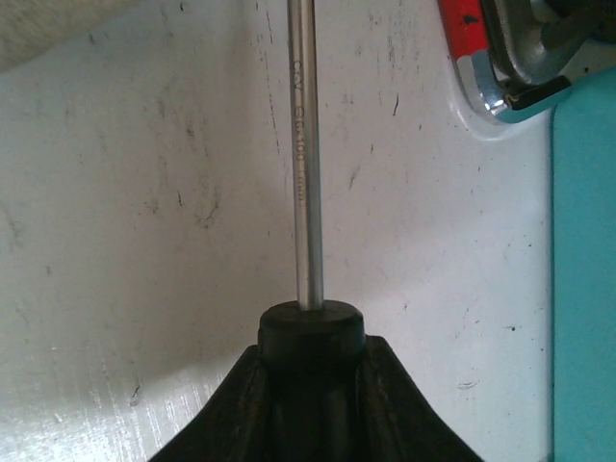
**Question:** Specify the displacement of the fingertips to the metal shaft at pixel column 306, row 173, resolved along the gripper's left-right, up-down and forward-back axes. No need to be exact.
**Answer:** left 0 cm; up 5 cm; forward 1 cm

